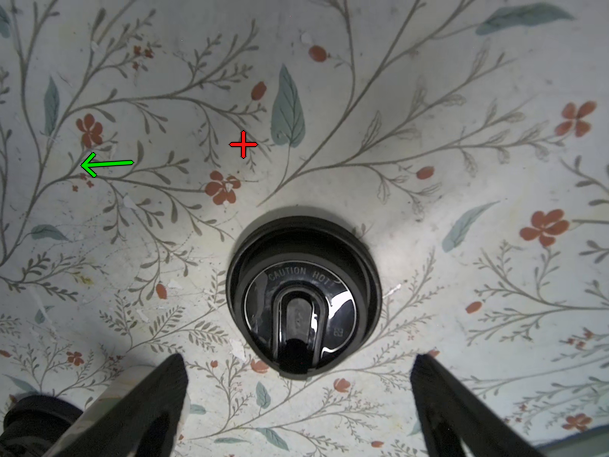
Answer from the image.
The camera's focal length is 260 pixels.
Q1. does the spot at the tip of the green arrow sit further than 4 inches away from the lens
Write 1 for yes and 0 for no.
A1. 1

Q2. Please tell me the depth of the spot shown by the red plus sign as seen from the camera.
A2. 5.1 inches

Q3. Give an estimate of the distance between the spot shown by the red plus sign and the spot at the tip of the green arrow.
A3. 3.7 inches

